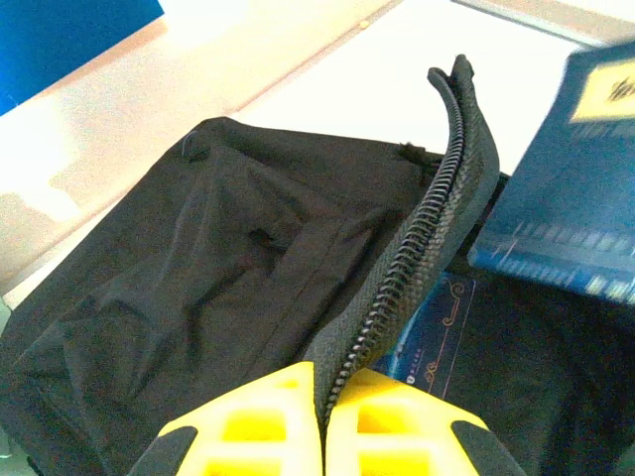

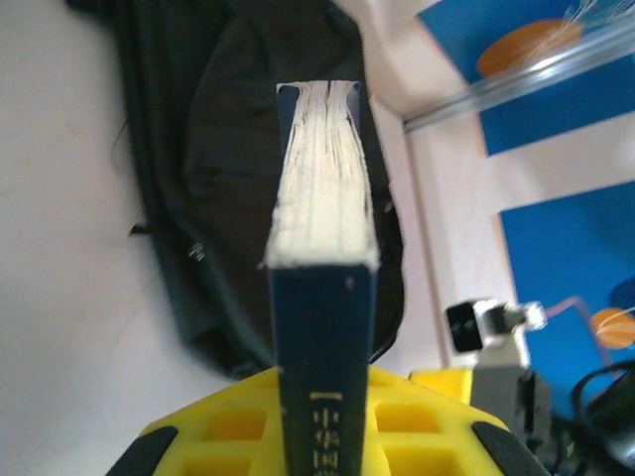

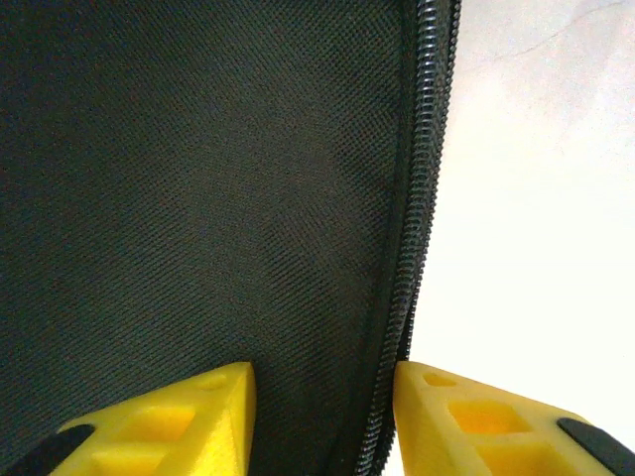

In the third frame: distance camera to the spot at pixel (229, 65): 10.3 centimetres
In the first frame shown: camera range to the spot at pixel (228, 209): 30.7 centimetres
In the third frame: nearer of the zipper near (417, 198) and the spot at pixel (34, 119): The zipper near (417, 198)
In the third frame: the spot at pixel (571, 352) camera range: 17.9 centimetres
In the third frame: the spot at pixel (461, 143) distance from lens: 16.1 centimetres
